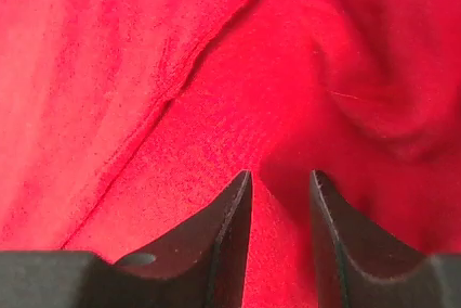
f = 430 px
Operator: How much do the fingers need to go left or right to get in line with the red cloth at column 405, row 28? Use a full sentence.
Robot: To be in line with the red cloth, the fingertips should slide 3.7 cm right.
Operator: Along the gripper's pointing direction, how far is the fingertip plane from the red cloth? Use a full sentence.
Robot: Along where the gripper points, the separation between its tips and the red cloth is 2.1 cm.
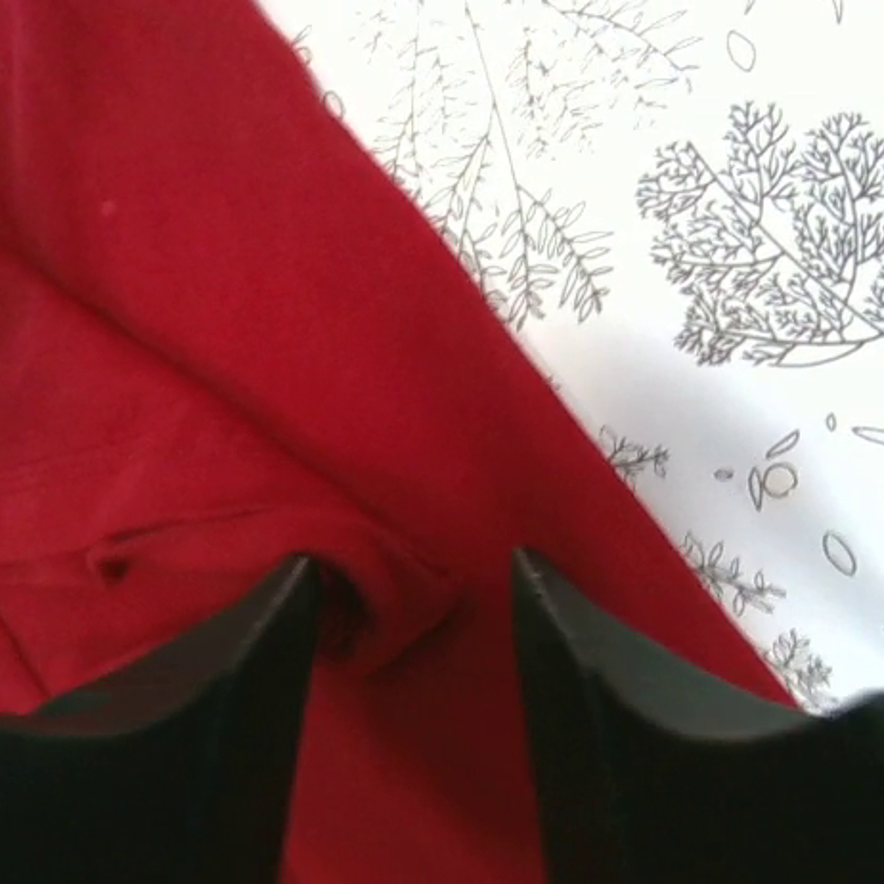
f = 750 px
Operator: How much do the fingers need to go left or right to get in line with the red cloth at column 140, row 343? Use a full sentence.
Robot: To be in line with the red cloth, the fingertips should slide 6.6 cm left.
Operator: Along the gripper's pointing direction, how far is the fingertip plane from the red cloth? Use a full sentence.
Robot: Along where the gripper points, the separation between its tips and the red cloth is 5.6 cm.
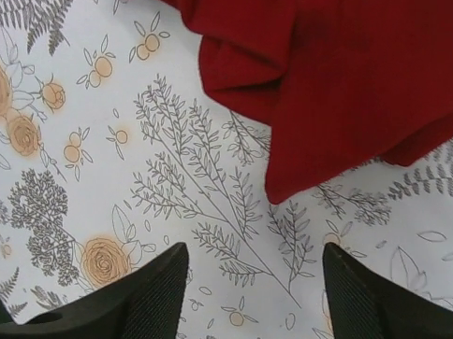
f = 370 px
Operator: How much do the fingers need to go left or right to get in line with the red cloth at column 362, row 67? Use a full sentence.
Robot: To be in line with the red cloth, the fingertips should slide 4.5 cm right.
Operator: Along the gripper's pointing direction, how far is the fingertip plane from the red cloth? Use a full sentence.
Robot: Along where the gripper points, the separation between its tips and the red cloth is 5.9 cm.
